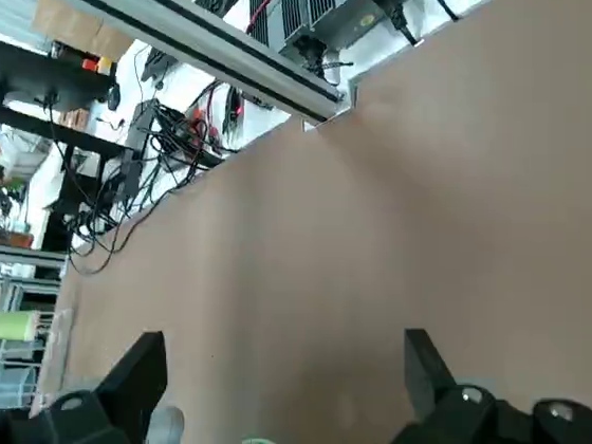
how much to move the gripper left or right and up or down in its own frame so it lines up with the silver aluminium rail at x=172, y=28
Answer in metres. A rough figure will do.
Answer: 0.11 metres to the left; 0.17 metres up
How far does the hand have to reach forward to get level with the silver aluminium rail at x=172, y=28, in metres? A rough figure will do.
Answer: 0.20 metres
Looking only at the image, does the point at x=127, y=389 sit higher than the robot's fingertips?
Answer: no
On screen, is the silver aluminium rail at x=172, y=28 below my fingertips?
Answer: no
